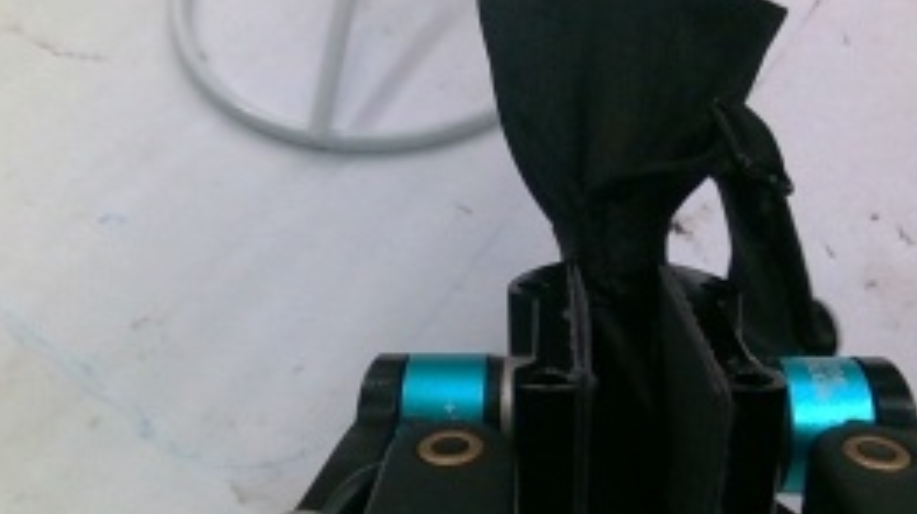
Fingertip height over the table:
6.8 cm
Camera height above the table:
17.3 cm
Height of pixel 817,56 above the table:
0.0 cm
